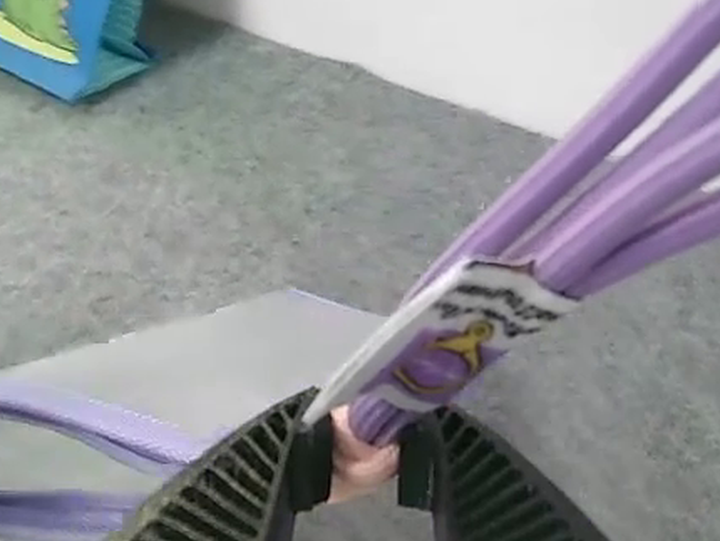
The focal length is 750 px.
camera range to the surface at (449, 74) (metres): 0.538
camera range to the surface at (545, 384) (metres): 0.382
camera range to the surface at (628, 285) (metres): 0.427
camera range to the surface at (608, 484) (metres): 0.344
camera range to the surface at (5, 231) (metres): 0.461
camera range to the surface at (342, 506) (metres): 0.341
